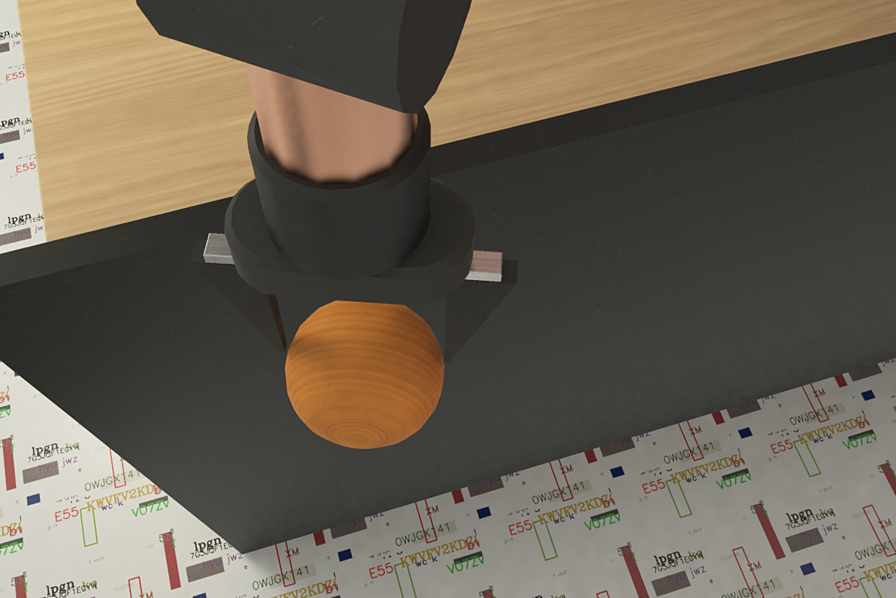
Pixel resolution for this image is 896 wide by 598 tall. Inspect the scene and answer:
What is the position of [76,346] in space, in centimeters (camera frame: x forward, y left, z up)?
(54.6, 23.0, -2.9)

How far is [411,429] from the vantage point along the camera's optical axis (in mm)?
442

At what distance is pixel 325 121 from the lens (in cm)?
27.5

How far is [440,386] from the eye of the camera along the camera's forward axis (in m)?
0.450

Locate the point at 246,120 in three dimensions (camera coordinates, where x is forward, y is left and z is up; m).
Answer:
(0.700, 0.160, 0.142)

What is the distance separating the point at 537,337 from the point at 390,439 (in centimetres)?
35.5

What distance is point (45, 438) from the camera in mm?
1247

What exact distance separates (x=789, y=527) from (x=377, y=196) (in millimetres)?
1079

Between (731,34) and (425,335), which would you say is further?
(731,34)

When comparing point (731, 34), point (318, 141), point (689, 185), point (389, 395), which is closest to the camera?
point (318, 141)

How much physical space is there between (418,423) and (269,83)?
22.2 centimetres

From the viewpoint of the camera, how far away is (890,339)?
1.192 m

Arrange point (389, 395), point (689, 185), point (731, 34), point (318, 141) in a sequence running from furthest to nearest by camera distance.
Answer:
point (731, 34), point (689, 185), point (389, 395), point (318, 141)

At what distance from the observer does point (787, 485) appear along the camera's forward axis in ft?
4.017

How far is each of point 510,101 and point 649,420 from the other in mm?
620

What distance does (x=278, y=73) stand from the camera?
0.861 feet

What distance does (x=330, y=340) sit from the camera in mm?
424

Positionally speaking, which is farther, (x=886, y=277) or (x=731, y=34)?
(x=886, y=277)

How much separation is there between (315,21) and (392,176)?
81 mm

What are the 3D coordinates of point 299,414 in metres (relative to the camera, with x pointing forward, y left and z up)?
(0.443, 0.074, -0.058)

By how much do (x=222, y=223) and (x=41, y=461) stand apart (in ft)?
2.994

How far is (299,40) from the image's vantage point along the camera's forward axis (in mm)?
236

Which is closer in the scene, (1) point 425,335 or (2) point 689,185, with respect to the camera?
(1) point 425,335
